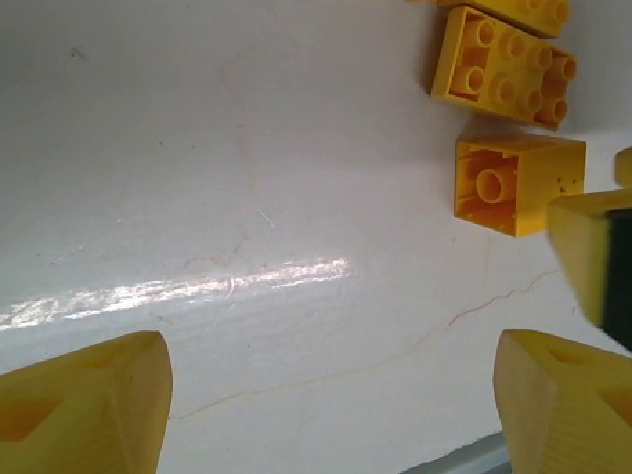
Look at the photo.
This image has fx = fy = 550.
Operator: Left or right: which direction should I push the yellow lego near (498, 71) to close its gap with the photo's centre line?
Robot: left
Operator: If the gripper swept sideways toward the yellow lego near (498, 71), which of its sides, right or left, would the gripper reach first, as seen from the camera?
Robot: left
